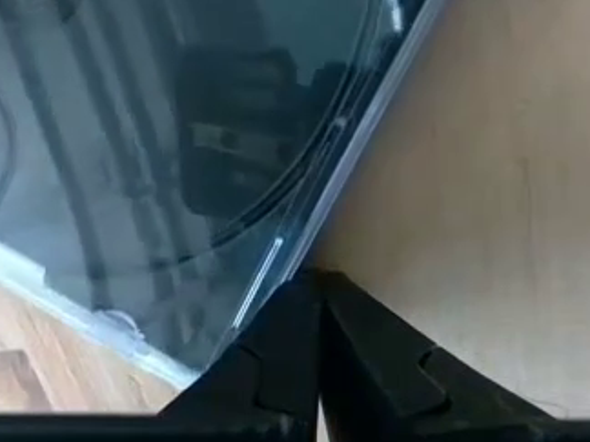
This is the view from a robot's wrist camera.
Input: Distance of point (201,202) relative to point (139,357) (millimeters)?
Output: ~35 millimeters
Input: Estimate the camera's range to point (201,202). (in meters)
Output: 0.102 meters, roughly.
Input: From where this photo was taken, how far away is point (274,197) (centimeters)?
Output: 9.8 centimeters.
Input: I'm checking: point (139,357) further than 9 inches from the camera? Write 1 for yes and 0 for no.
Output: 0
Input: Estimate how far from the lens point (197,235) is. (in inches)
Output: Point (197,235) sits about 4.1 inches away.
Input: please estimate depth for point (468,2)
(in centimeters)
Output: Roughly 7.2 centimeters from the viewpoint.
